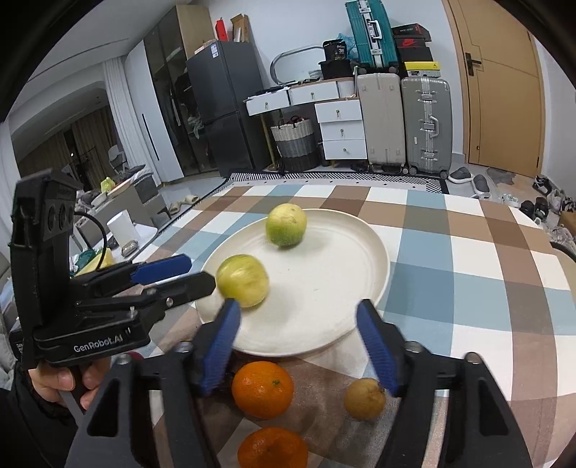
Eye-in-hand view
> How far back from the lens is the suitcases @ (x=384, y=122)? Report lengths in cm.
I'd estimate 138.4 cm.
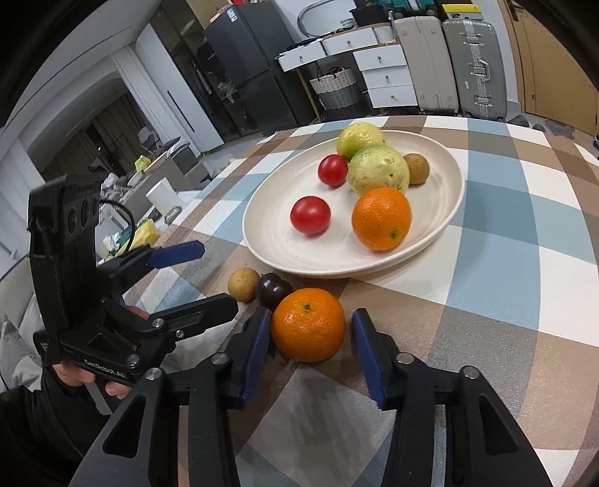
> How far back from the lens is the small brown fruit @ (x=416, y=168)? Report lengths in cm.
I'd estimate 17.6 cm.
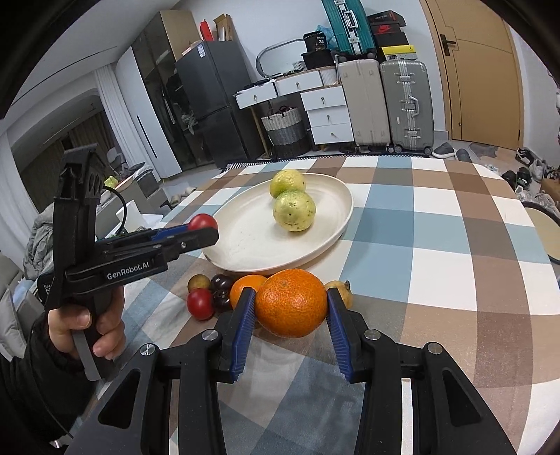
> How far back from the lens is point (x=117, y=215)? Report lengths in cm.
I'd estimate 64.8 cm.
